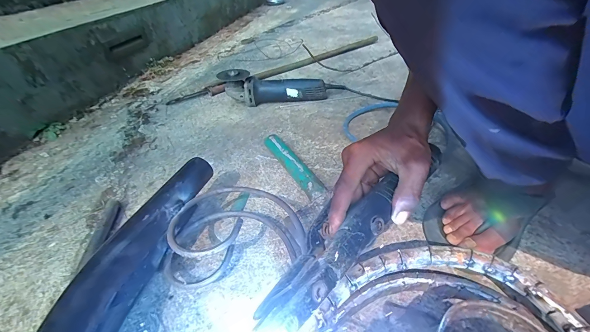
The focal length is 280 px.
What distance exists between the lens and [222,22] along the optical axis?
1608 mm

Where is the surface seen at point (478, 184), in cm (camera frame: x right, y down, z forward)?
(27.3, 2.8, 41.7)

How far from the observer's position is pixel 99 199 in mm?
521

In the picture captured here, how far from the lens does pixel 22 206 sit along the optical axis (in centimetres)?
52.3

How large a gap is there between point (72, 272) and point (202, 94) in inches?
23.16

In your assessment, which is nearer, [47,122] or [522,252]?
[522,252]

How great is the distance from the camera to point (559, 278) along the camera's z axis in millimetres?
340

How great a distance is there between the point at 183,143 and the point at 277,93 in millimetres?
273

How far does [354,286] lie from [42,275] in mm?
439

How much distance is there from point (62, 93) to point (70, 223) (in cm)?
47.6

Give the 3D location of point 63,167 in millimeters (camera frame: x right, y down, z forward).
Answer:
(-509, 2, 617)

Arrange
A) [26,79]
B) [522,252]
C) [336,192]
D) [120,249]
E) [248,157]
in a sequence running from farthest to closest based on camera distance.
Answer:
[26,79] → [248,157] → [522,252] → [120,249] → [336,192]

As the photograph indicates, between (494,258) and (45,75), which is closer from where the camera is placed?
(494,258)

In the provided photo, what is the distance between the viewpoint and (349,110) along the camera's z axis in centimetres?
71.7

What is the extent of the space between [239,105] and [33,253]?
537mm

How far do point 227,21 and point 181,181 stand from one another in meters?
1.605

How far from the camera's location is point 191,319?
335 mm

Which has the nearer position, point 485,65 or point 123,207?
point 485,65

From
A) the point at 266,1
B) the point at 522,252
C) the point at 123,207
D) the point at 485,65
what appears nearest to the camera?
the point at 485,65

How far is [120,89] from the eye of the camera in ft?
3.060

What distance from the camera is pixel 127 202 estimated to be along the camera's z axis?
0.506 m

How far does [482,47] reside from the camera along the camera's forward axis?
0.571ft

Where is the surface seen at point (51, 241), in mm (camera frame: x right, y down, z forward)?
(-390, 121, 450)
